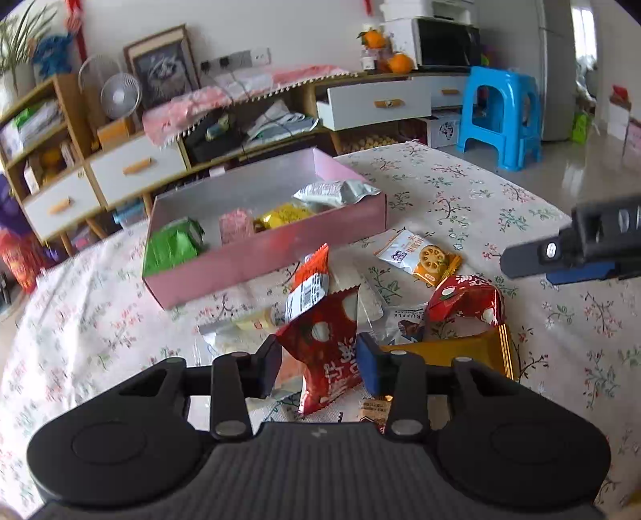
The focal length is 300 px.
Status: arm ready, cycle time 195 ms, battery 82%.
- Distance from camera to the green packet near (172, 246): does it exceed 20 inches? Write 1 for yes and 0 for no.
- 0
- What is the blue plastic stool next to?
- The blue stool is next to the cabinets with white drawers, behind the table.
- i need the depth for point (152, 113)
- Measured from the camera, point (152, 113) is 34.1 inches away.
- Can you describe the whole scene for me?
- A black gripper reaches over a table covered with a floral cloth, where colourful wrapped packets lie loose and in an open box. Behind the table are wooden cabinets with white drawers, a fan, a framed picture and a microwave. A plastic stool stands on the floor to the right.
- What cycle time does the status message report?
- 195 ms
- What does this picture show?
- It shows a black gripper over a floral-covered table with wrapped snack packets, some of them in an open pink box, in a home-like room.
- Need the farther of the crumpled red foil packet near (465, 298) and the table near (461, 192) from the camera.
- Given the crumpled red foil packet near (465, 298) and the table near (461, 192), the farther one from the lens is the table.
